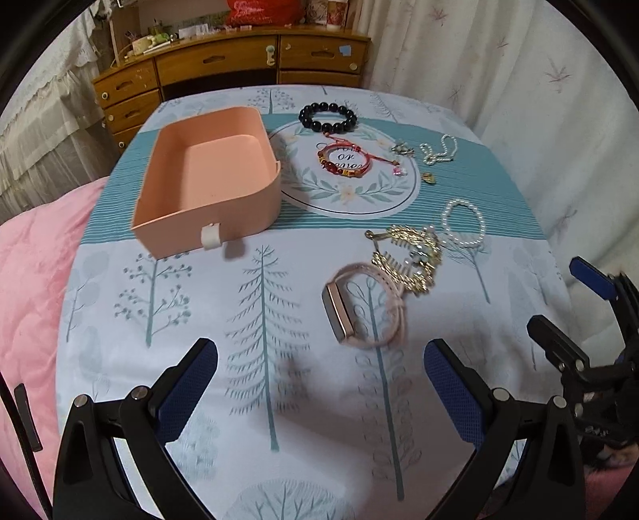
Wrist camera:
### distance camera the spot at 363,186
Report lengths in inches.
10.1 in.

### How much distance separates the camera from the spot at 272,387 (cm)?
15.9 cm.

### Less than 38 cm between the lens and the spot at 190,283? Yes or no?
Yes.

